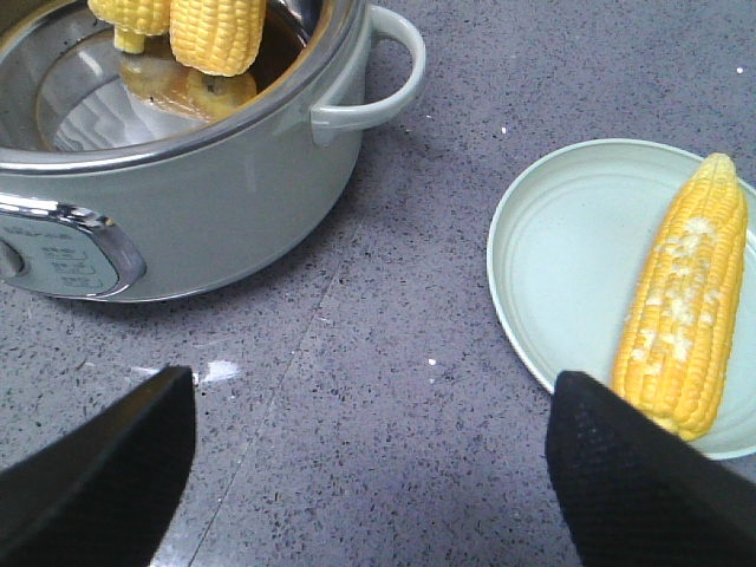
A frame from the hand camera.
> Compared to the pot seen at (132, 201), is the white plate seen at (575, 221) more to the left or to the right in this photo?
right
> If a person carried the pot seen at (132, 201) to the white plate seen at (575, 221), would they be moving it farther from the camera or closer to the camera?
farther
